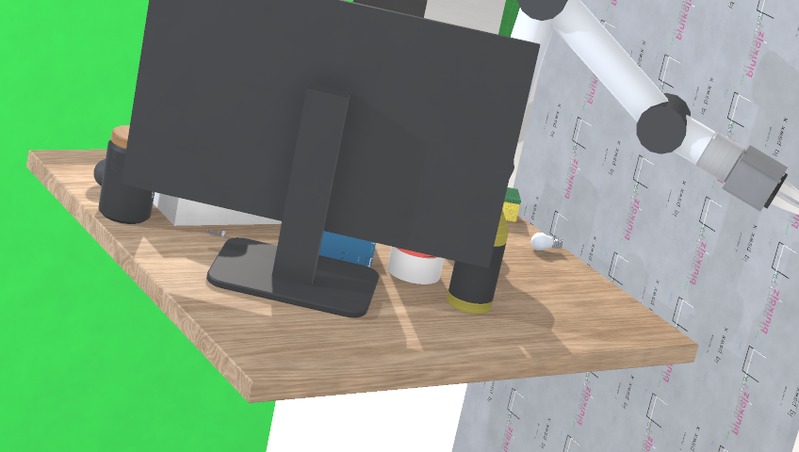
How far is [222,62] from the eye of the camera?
2.502 m

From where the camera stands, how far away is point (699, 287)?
299.1 cm

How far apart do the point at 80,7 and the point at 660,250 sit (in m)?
1.037

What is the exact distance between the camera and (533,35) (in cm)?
267.6

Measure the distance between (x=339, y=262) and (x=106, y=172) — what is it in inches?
13.66

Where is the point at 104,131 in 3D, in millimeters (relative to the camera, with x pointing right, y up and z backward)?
(-510, 163, -3285)

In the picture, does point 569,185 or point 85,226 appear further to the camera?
point 569,185

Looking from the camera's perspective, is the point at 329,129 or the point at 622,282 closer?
the point at 329,129

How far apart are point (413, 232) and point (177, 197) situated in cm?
32.3

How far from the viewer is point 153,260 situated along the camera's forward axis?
2566 mm

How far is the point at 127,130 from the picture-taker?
8.710 ft

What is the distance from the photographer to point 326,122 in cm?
248.5

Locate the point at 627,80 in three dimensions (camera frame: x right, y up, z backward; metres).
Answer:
(0.322, 0.205, -2.684)

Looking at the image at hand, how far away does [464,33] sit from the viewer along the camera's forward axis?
2450mm

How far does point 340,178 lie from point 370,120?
0.092 meters

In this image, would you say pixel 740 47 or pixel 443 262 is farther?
pixel 740 47

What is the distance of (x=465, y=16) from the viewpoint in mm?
7621
